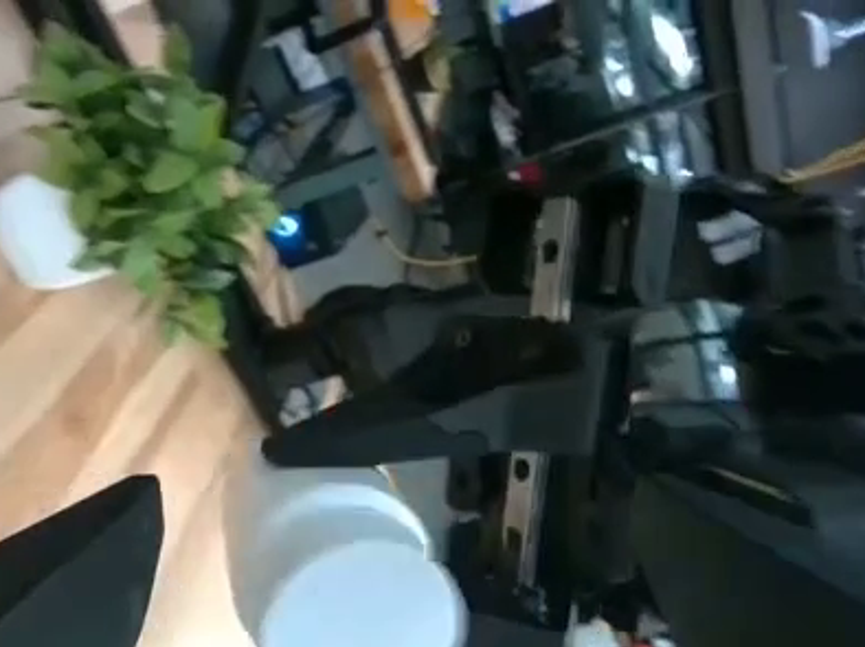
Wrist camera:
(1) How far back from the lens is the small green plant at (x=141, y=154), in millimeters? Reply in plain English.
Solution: The camera is 339 millimeters from the small green plant at (x=141, y=154).
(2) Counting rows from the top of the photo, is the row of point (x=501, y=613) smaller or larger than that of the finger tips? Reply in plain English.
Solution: The row number is larger for point (x=501, y=613).
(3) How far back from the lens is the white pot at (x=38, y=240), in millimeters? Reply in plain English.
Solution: The camera is 392 millimeters from the white pot at (x=38, y=240).
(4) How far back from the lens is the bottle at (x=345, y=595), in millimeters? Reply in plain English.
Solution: The camera is 122 millimeters from the bottle at (x=345, y=595).
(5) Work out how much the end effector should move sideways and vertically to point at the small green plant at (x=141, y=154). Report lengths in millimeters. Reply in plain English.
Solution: Roughly 109 millimeters to the left and 42 millimeters up.
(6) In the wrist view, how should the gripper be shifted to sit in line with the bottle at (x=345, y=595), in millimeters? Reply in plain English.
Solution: 11 millimeters to the left and 20 millimeters down, roughly.
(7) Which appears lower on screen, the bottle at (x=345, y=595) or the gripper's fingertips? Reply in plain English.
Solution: In the photo, the bottle at (x=345, y=595) appears lower than the gripper's fingertips.
